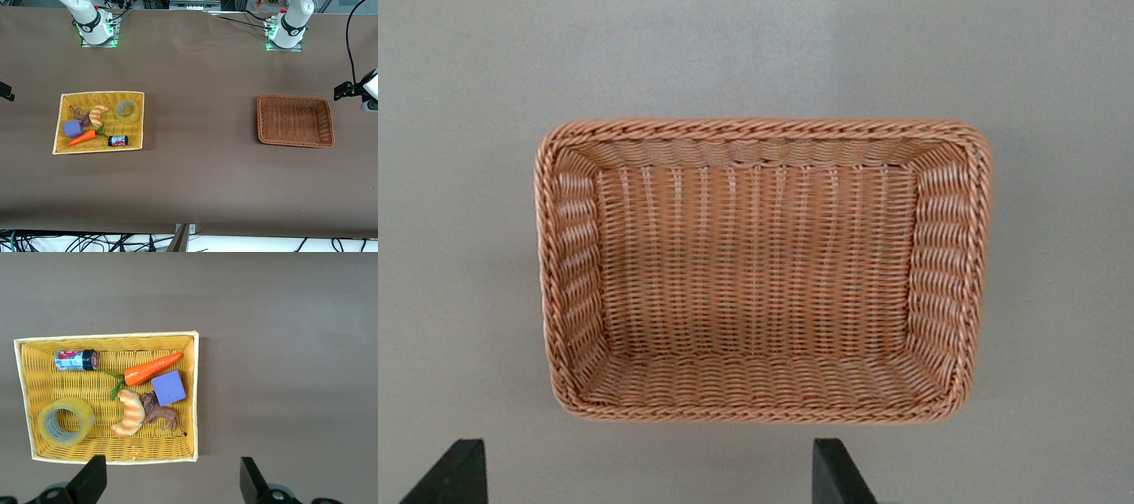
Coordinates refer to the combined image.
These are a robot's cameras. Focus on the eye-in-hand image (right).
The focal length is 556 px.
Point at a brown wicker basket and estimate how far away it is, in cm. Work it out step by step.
Pixel: (767, 128)
Endpoints: (540, 268), (985, 271)
Apparent span = sqrt((985 - 540)^2 + (271 - 268)^2) = 445 px
Physical span ≈ 34.2 cm
Distance from the camera = focal length * physical span / apparent span = 556 * 34.2 / 445 = 42.7 cm
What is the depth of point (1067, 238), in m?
0.48
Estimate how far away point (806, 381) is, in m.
0.47
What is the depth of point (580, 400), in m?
0.46
